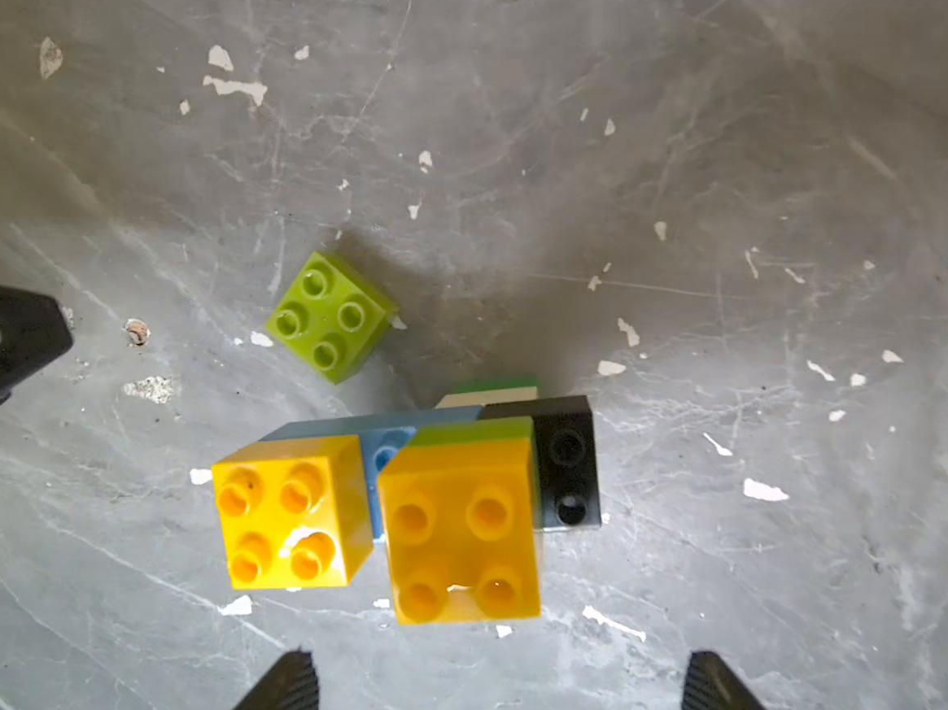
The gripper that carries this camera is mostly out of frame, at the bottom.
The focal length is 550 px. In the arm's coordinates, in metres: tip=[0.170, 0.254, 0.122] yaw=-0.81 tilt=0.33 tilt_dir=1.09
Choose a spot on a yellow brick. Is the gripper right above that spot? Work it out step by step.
Yellow brick: at (289, 485)
Going straight down, the gripper lands at: (503, 619)
Gap right in the picture ~ -0.052 m
Gap up in the picture ~ 0.019 m
Picture right, in the arm's axes = (cos(yaw), sin(yaw)) = (cos(-0.81), sin(-0.81)) = (0.689, -0.724)
Picture up, in the arm's axes = (-sin(yaw), cos(yaw)) = (0.724, 0.689)
Move = gap right * picture right + gap up * picture up = -0.052 * (0.689, -0.724) + 0.019 * (0.724, 0.689) = (-0.022, 0.051) m
Goal = tip + move = (0.170, 0.254) + (-0.022, 0.051) = (0.148, 0.305) m
Distance to move = sqrt((-0.022)**2 + 0.051**2) = 0.056 m
Lined up (within 0.02 m)? 0.056 >= 0.02, so no
